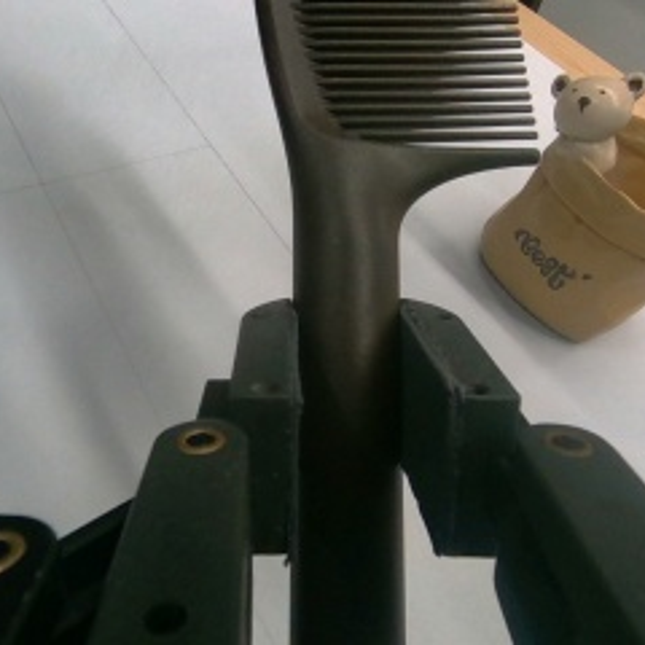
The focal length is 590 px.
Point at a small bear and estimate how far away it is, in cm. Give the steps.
Position in the image: (595, 98)
Edges: (552, 91), (625, 124)
Size in the image = sqrt((625 - 552)^2 + (124 - 91)^2) = 80 px
True size ≈ 3.2 cm
Distance = focal length * true size / size in the image = 590 * 3.2 / 80 = 23.6 cm
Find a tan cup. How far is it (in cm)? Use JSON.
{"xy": [595, 235], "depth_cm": 23.7}
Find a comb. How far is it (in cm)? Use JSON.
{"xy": [399, 73], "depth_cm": 9.0}
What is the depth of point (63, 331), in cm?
23.8
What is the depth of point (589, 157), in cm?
23.1
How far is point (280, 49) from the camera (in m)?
0.090
